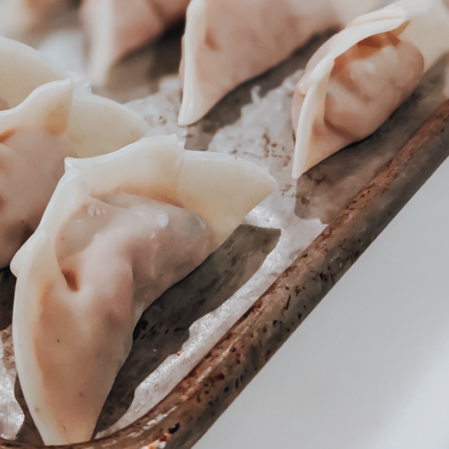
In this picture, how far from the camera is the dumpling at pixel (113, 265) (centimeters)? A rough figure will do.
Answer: 26
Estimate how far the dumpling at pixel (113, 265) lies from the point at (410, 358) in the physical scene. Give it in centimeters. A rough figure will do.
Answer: 7
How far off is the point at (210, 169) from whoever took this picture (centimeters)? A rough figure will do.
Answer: 27
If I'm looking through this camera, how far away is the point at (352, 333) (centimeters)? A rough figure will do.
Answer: 27
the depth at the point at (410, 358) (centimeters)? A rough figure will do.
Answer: 26
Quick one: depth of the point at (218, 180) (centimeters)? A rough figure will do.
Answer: 27
